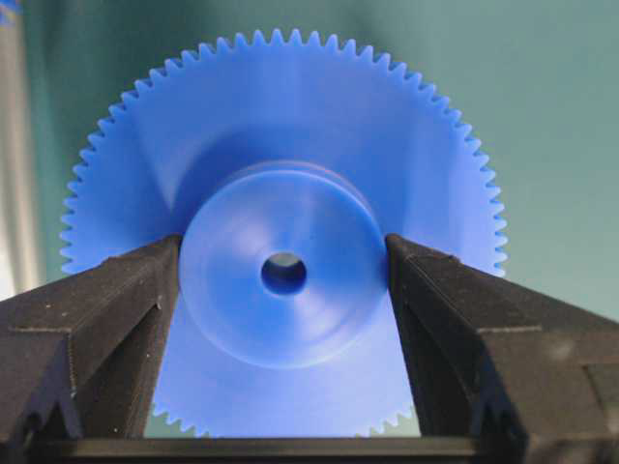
> distance from camera to the spot at pixel (x=503, y=95)? Round it. Spell it out.
Nine inches.
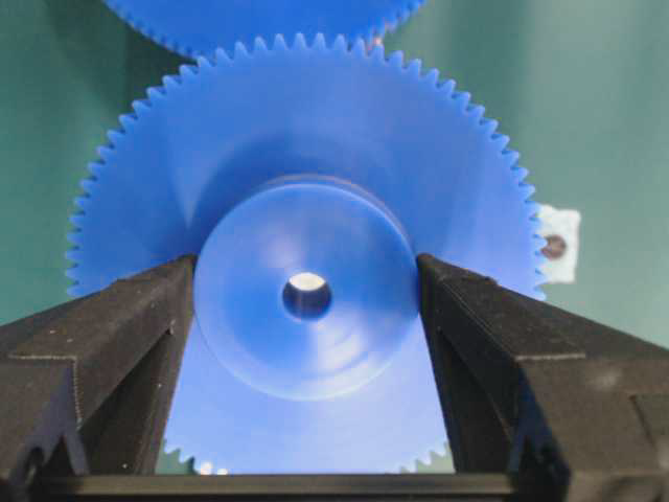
> distance from camera to the raised round hub seen at (x=355, y=346)? Round it. Spell it out.
Six inches.
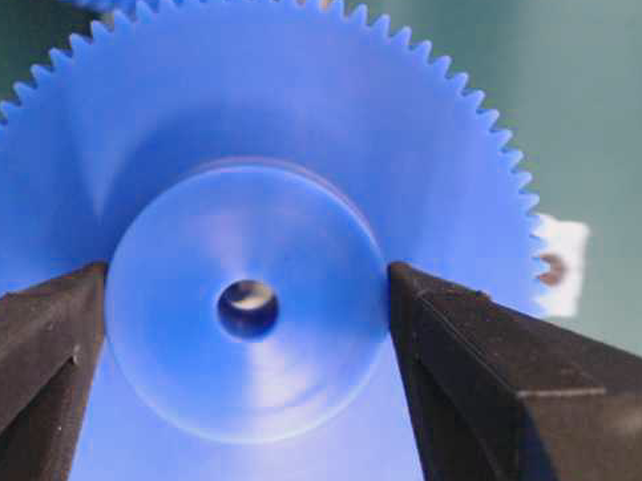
> distance from camera to the spot at pixel (x=588, y=461)? Round it. Spell it out.
Three inches.
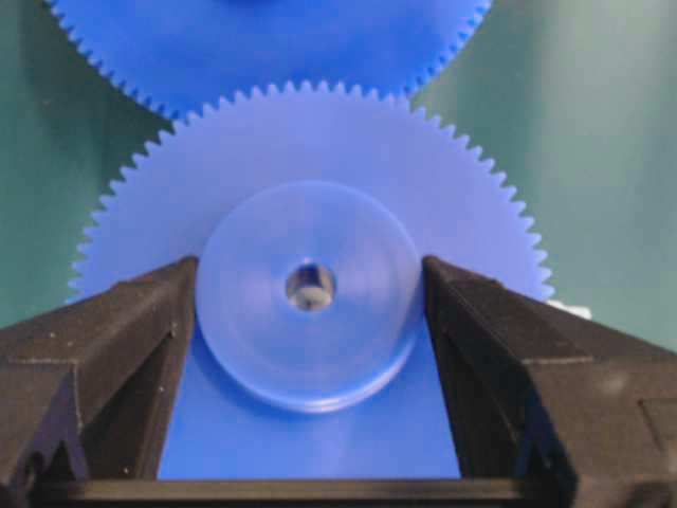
> distance from camera to the spot at pixel (x=472, y=284)? Round it. Spell it out.
Five inches.
